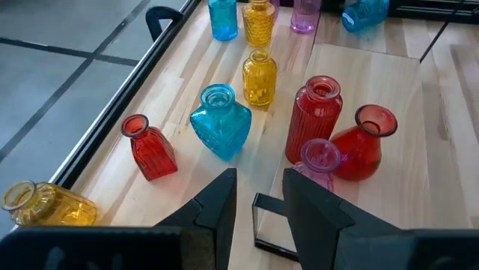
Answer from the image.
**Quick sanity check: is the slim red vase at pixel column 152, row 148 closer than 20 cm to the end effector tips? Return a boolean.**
False

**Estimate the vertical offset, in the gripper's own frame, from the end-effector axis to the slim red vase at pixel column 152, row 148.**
Down: 7.8 cm

